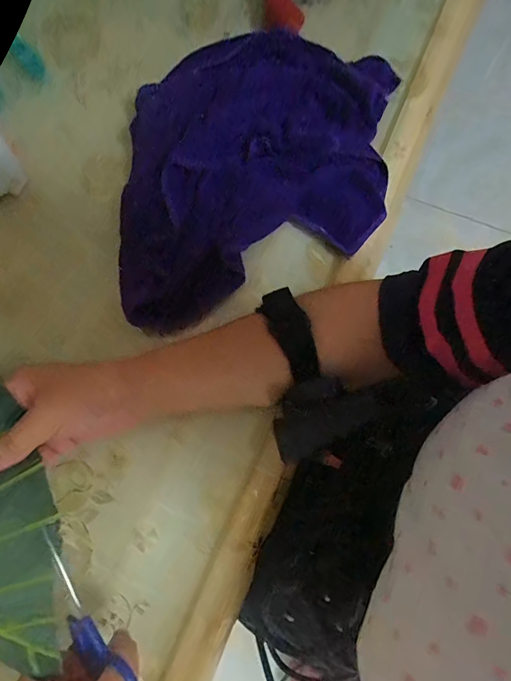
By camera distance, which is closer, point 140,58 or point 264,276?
point 264,276

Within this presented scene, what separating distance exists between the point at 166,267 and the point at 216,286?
0.045 metres

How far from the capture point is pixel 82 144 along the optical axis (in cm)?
39.5

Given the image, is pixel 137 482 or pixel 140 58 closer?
pixel 137 482

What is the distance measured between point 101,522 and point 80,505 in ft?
0.072

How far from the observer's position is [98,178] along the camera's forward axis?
0.386 m

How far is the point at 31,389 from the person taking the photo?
24.8cm

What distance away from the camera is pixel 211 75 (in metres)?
0.368

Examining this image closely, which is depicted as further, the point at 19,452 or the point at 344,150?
the point at 344,150

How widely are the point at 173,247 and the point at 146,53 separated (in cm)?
23.9

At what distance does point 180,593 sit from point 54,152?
41.2 centimetres

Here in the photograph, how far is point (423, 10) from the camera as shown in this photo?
18.48 inches

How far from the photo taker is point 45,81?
418 millimetres

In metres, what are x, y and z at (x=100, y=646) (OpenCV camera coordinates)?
(-0.086, 0.170, 0.222)

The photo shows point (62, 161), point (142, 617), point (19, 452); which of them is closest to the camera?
point (19, 452)

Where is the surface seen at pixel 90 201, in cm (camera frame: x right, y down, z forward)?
(-15.8, -13.3, 38.6)

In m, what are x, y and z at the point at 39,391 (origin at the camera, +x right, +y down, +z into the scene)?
(-0.134, 0.032, 0.250)

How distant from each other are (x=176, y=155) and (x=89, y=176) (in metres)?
0.097

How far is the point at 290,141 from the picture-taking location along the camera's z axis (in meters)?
0.358

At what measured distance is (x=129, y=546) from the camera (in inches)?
11.98

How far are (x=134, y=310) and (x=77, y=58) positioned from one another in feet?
0.989

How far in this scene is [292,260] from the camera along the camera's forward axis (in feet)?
1.171

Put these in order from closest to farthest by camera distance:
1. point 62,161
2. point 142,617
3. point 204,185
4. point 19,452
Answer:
1. point 19,452
2. point 142,617
3. point 204,185
4. point 62,161
